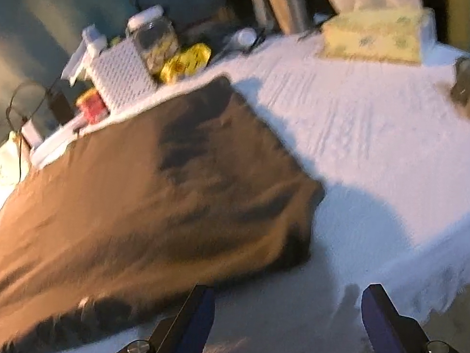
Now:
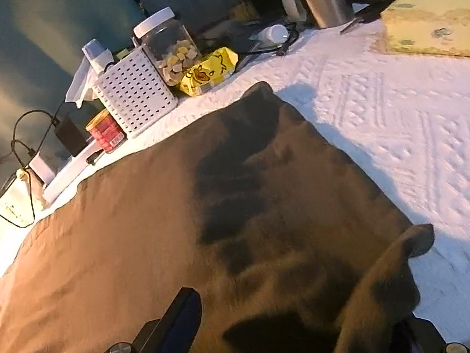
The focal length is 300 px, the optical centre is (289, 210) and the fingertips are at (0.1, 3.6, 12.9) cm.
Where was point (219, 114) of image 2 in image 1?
[185, 96]
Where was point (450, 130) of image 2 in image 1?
[349, 109]
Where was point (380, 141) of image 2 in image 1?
[295, 117]
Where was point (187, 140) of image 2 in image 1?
[157, 115]
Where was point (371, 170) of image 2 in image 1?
[282, 135]
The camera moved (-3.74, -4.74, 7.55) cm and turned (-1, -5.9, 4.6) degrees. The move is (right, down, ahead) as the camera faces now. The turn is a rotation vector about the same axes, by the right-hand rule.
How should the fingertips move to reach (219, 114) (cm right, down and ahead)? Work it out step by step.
Match in image 1: (185, 96)
Lens distortion: too large to triangulate
Estimated depth ~ 26.8 cm
Right of the camera ~ -6.6 cm
Down from the camera ~ -9.0 cm
Offset = (right, down, depth) - fingertips = (-6.6, -9.0, 26.8) - (0.1, 3.6, 12.9) = (-6.7, -12.6, 13.9) cm
Between the fingers? no
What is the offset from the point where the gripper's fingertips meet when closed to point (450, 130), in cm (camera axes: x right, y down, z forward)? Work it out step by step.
Match in image 1: (349, 109)
Lens distortion: too large to triangulate
Estimated depth ~ 18.2 cm
Right of the camera ~ 11.3 cm
Down from the camera ~ -5.6 cm
Offset = (right, down, depth) - fingertips = (11.3, -5.6, 18.2) - (0.1, 3.6, 12.9) = (11.2, -9.2, 5.3) cm
Between the fingers? no
